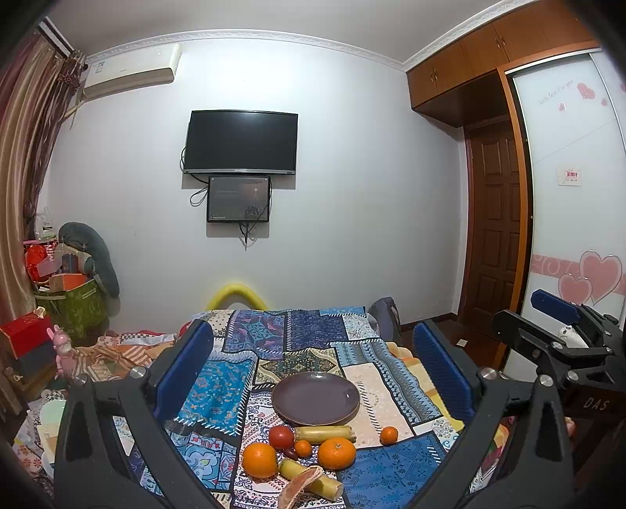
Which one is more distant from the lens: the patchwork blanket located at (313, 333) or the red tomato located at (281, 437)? the patchwork blanket
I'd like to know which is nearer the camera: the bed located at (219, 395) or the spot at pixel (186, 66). the bed located at (219, 395)
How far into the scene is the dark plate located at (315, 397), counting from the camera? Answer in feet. 1.6 feet
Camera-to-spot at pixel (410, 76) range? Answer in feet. 5.5 feet
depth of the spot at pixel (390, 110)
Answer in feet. 5.7 feet
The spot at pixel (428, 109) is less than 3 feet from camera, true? no
